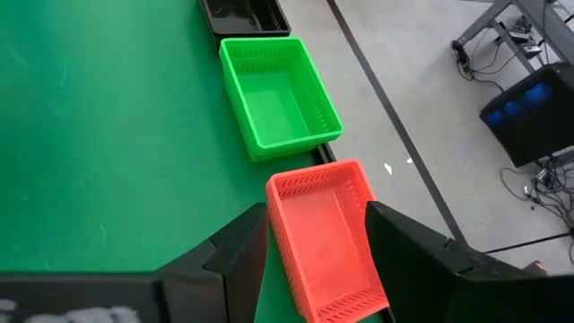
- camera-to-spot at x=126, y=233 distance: 11.3 inches
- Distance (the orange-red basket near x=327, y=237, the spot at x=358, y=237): 1.5 inches
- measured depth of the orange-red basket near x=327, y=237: 13.6 inches
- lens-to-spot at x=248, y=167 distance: 14.3 inches
